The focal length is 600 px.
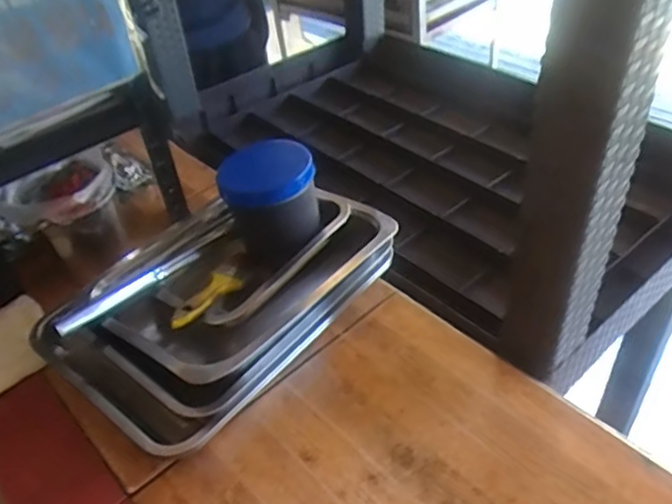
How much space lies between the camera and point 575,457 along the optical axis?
0.602 meters

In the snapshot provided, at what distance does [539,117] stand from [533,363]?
293 mm

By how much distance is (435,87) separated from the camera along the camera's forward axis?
130.8cm

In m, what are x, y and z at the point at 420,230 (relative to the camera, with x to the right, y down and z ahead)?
(0.140, -0.036, 0.996)

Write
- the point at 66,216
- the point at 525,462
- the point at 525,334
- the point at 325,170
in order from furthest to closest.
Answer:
the point at 325,170
the point at 66,216
the point at 525,334
the point at 525,462

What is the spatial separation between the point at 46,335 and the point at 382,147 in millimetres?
649

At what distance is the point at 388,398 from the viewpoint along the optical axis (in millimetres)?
679

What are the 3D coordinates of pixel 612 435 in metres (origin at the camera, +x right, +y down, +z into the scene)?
(0.284, 0.189, 0.617)

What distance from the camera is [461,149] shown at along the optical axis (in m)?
1.081

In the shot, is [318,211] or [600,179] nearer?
[600,179]

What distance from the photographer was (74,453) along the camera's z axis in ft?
2.117

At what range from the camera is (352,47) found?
1.387m

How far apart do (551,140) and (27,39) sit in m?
0.555

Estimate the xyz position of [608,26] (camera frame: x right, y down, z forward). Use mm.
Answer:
(193, -160, 426)

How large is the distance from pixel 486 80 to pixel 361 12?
0.332 metres

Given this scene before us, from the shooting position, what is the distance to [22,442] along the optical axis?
661 mm

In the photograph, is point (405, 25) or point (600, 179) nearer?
point (600, 179)

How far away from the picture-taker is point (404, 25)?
1.544 metres

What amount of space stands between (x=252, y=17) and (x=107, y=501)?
115.1 cm

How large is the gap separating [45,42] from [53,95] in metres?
0.062

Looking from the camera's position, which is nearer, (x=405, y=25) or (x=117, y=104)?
(x=117, y=104)

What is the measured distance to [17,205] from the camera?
0.763 metres

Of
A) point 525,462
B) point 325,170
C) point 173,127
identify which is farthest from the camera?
point 173,127
